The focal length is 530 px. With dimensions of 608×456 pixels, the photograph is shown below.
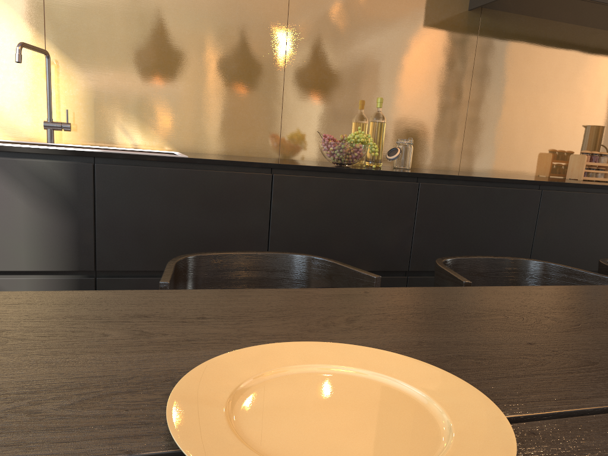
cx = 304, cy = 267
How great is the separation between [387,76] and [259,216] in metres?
1.26

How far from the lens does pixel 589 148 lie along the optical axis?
326 centimetres

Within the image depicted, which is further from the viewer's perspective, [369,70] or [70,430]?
[369,70]

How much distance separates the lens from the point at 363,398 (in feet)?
1.99

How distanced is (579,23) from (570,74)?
0.27 meters

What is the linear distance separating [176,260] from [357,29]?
192 cm

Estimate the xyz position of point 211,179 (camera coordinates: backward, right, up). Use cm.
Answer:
(-192, -34, 32)

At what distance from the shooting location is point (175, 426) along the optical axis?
49 cm

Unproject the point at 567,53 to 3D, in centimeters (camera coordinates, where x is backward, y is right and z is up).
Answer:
(-305, 153, 124)

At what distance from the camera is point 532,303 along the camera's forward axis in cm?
108

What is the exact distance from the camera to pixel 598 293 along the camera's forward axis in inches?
48.1

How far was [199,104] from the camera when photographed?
2.51m

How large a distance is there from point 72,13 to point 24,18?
194 millimetres

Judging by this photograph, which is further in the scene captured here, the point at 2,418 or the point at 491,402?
the point at 491,402

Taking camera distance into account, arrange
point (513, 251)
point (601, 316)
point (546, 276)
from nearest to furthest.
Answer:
point (601, 316)
point (546, 276)
point (513, 251)

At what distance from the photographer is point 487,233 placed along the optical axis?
2.34m

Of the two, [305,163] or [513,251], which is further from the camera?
[513,251]

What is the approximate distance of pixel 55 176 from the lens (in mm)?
1765

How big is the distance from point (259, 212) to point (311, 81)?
3.25 feet

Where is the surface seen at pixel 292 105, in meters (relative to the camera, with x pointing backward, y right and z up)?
(-2.65, -0.06, 0.81)

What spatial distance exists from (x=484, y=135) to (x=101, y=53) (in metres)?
2.06

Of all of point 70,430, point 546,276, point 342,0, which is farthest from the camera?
point 342,0

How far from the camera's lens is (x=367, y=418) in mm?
563
